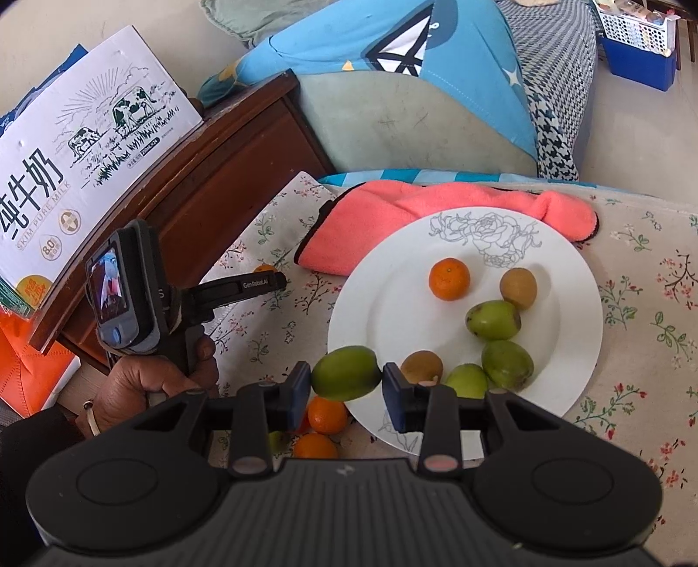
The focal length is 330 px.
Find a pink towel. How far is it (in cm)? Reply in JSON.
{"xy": [354, 223], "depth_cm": 32.4}
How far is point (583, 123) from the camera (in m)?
0.564
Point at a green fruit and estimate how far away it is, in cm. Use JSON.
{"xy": [347, 373], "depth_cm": 13.2}
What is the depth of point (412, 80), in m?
0.295
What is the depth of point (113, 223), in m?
0.286
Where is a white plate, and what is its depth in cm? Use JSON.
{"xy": [386, 309], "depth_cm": 26.0}
